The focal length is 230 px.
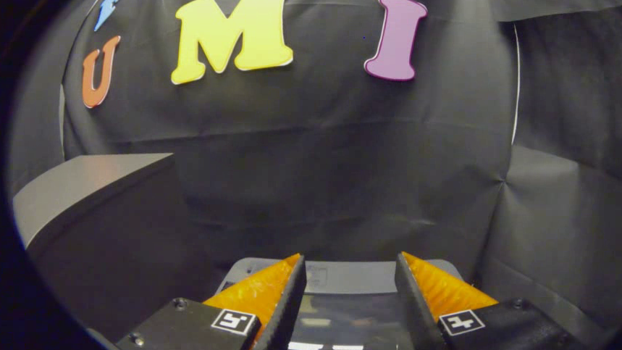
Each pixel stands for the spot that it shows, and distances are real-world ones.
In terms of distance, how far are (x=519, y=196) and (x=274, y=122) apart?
21.72 inches

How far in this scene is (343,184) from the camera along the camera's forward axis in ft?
1.532

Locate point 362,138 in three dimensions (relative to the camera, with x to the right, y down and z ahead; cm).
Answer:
(9.6, -8.0, 42.8)

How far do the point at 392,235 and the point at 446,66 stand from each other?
1.478 feet

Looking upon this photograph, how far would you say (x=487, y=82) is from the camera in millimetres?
332

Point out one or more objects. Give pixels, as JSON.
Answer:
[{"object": "dark grey box-like cabinet", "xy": [103, 221]}, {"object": "grey washing machine", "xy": [349, 280]}]

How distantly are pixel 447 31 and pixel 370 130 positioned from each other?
29.4 centimetres

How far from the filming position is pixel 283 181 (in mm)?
467

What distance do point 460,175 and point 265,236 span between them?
46.9 cm

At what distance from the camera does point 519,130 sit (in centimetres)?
35.3

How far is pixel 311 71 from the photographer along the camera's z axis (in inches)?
14.72

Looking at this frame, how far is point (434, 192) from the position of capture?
1.512ft

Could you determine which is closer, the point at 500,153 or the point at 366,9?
the point at 366,9

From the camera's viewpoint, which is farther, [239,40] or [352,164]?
[352,164]

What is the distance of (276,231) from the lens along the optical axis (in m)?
0.516

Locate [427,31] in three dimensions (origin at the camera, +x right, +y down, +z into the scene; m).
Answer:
(0.209, -0.321, 0.325)

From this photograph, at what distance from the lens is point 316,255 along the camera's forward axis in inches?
21.37
